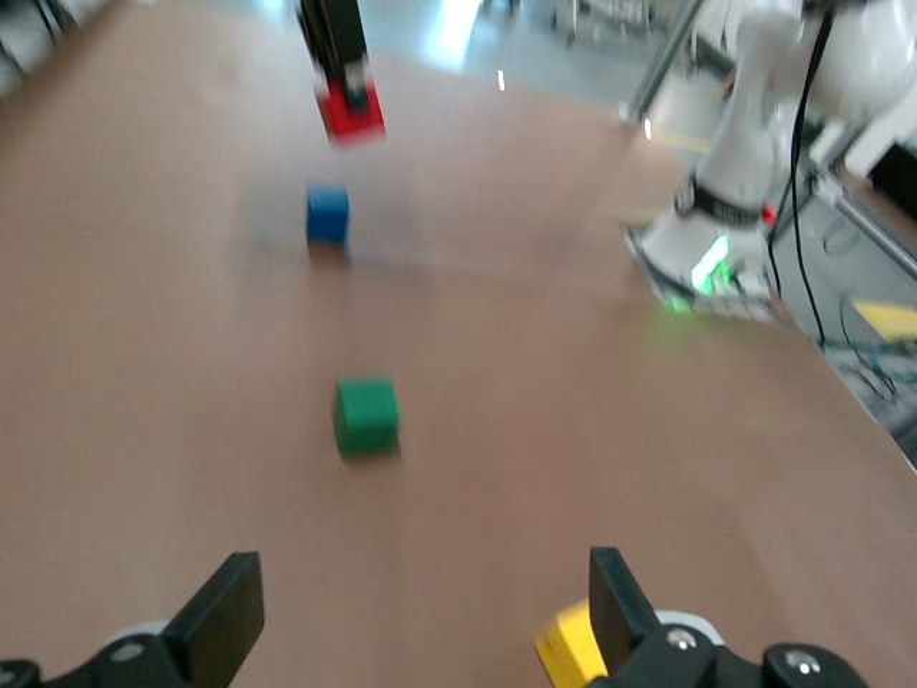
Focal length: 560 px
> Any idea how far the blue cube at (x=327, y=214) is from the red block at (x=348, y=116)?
14.2 centimeters
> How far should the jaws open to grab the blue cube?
4.9 centimeters
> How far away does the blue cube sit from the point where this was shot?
66.5 centimeters
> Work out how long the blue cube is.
7.1 centimeters
